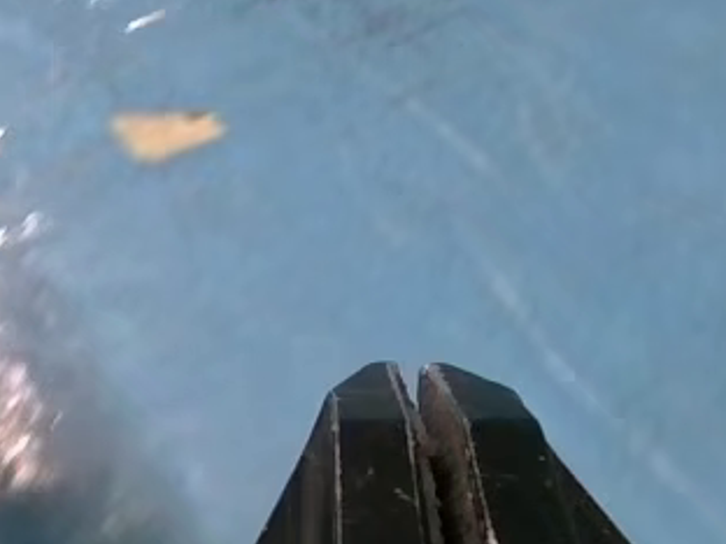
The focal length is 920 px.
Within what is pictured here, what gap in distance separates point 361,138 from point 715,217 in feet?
0.287

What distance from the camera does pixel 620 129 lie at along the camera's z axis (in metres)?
0.234

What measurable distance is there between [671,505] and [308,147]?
0.127 metres

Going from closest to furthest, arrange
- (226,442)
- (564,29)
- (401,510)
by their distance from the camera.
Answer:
1. (401,510)
2. (226,442)
3. (564,29)

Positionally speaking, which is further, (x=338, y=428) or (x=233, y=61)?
(x=233, y=61)

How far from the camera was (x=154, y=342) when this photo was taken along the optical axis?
200mm

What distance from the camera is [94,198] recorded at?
236mm

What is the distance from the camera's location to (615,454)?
17.2 cm

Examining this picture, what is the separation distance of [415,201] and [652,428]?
0.260ft

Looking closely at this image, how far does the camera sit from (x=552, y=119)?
0.785ft

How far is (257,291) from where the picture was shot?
208mm

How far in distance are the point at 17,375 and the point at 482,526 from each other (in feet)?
0.504

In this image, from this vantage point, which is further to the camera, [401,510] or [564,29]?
[564,29]

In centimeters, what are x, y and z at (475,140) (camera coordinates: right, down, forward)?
(2.8, -3.3, 23.6)

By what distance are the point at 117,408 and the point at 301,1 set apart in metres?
0.173

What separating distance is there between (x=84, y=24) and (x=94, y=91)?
4.8 centimetres

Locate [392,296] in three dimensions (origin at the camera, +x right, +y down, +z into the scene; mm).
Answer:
(6, 6, 203)

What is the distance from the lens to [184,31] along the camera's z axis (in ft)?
0.986

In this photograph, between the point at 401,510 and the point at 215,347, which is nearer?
the point at 401,510

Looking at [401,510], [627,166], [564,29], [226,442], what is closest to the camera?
[401,510]

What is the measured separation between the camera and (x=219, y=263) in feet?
0.706

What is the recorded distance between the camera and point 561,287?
201mm

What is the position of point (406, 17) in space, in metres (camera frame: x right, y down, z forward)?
(0.014, -0.080, 0.296)
